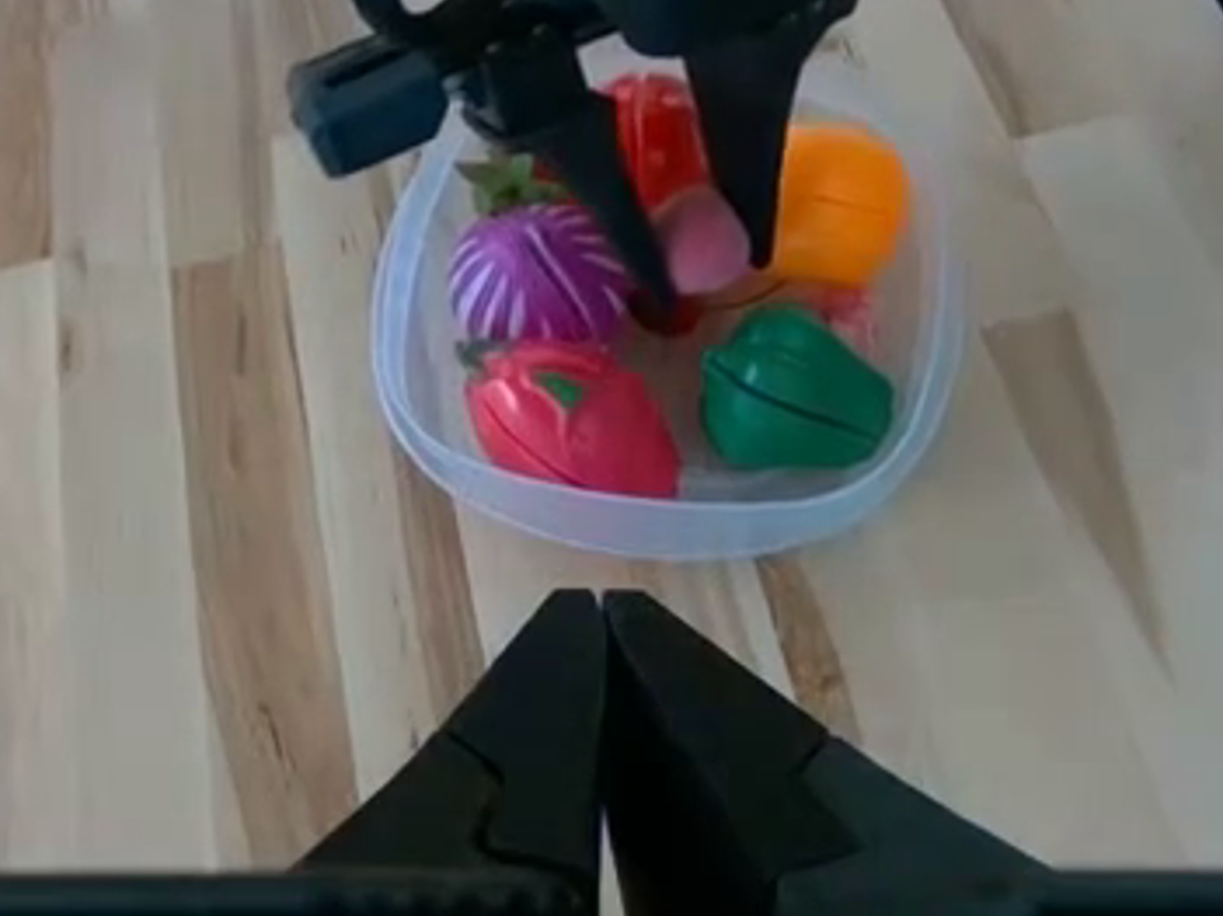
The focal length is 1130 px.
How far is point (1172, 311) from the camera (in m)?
0.366
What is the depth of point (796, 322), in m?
0.326
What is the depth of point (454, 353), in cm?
39.0
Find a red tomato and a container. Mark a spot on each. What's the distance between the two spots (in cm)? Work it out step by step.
Red tomato: at (562, 409), depth: about 33.2 cm
Container: at (750, 513), depth: about 33.4 cm
Difference across the image: about 6.4 cm
Depth difference = 33.4 - 33.2 = 0.2 cm
Total distance = sqrt(difference across the image^2 + depth difference^2) = sqrt(6.4^2 + 0.2^2) = 6.4 cm
